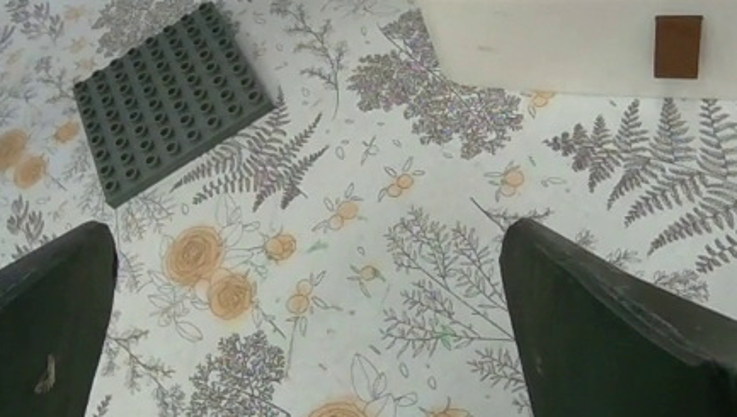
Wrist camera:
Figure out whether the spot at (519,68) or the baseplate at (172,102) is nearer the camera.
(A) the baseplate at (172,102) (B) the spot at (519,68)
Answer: (B) the spot at (519,68)
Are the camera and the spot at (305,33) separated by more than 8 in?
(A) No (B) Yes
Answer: (B) Yes
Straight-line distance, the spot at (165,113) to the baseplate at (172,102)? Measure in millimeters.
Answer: 9 mm
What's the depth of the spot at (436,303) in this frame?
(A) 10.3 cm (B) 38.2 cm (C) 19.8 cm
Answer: (B) 38.2 cm
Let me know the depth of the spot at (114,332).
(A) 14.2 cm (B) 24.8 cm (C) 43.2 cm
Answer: (C) 43.2 cm
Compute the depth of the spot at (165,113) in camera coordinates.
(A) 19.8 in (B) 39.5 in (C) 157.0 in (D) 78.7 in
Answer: (A) 19.8 in
